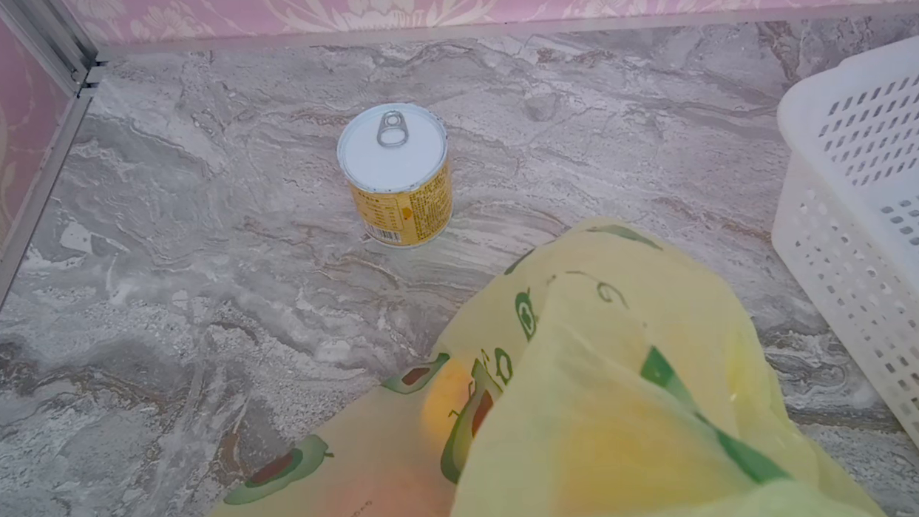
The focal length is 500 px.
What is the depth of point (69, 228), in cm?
39.4
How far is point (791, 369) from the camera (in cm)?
32.8
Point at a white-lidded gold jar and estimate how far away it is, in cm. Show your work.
Pixel: (395, 179)
Edge pixels: (345, 179), (450, 171)
Size in pixels = sqrt((450 - 345)**2 + (179 - 171)**2) = 105 px
Physical size ~ 6.9 cm
Depth = focal length * physical size / size in pixels = 500 * 6.9 / 105 = 32.9 cm
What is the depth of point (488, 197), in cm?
39.4
